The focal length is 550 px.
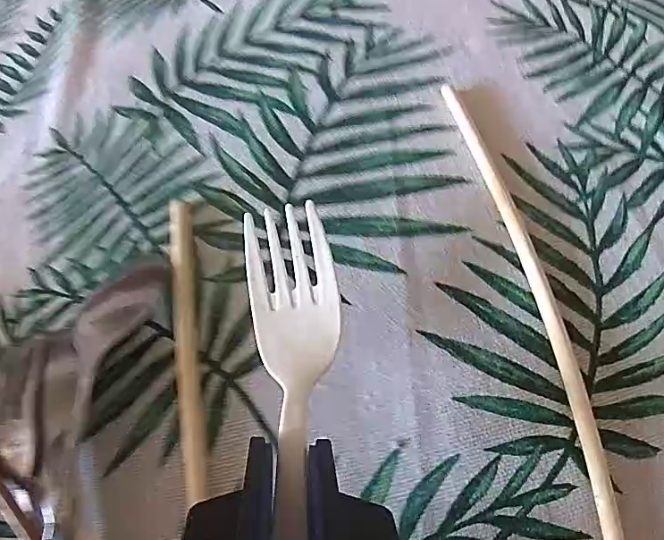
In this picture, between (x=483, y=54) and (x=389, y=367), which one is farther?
(x=483, y=54)

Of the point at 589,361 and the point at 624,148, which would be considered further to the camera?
the point at 624,148

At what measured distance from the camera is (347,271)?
166mm

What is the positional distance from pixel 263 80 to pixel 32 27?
190 millimetres

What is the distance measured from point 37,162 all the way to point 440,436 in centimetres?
20.2

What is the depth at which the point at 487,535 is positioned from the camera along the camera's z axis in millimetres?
125

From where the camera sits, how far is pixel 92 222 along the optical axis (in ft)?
0.64

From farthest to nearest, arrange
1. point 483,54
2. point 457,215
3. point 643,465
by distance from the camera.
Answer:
point 483,54
point 457,215
point 643,465

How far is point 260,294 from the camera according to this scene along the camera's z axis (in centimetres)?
15.1

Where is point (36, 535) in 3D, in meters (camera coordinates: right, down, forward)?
(-0.086, 0.077, 0.131)

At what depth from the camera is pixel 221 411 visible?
0.15m

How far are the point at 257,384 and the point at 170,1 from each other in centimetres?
21.3

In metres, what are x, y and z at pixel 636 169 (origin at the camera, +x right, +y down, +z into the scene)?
(0.104, -0.036, 0.166)

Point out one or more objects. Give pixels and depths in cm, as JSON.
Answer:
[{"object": "white fork", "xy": [293, 336], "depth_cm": 14.4}]

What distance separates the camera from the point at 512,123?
0.18 metres

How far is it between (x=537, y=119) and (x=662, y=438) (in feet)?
0.37

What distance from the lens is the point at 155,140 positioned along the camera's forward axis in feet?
0.68

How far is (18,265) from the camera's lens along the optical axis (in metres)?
0.19
